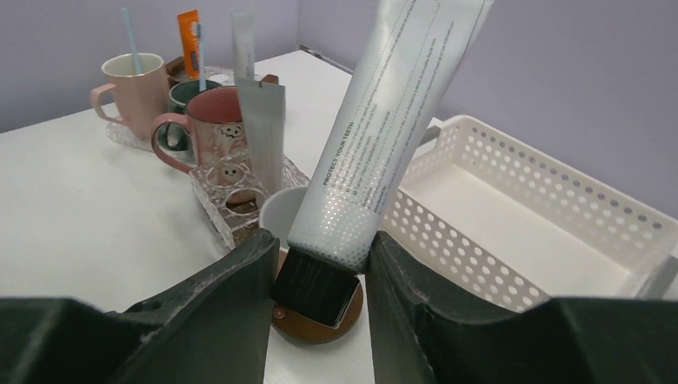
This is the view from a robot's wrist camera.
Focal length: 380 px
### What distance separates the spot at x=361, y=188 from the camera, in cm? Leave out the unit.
12.7

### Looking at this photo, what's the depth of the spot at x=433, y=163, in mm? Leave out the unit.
553

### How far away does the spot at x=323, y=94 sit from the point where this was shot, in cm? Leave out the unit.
74.7

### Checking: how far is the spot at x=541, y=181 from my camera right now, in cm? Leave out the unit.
50.3

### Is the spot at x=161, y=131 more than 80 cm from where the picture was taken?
No.

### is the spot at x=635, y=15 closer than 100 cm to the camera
Yes.

